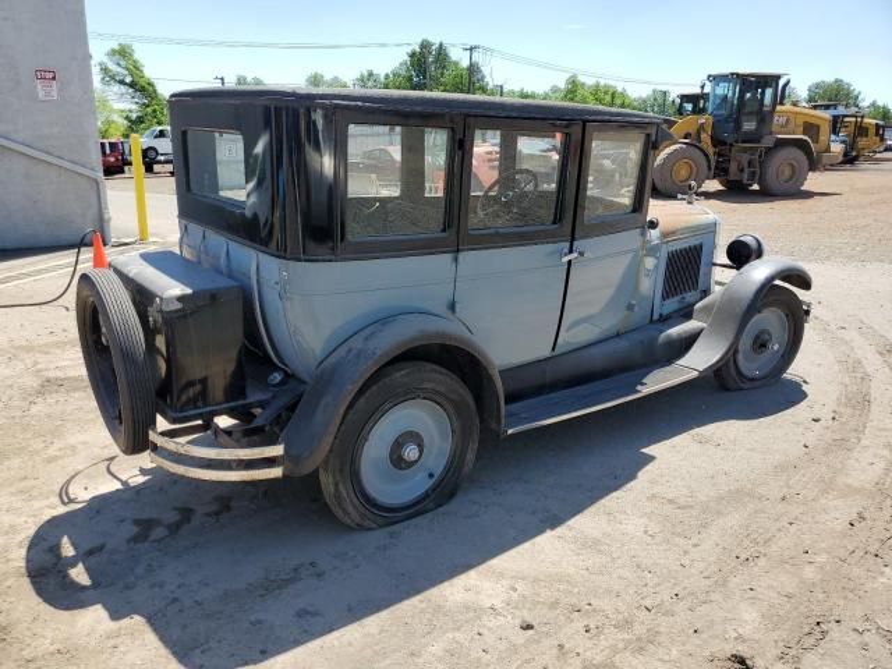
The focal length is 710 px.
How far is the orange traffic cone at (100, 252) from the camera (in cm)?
692.0
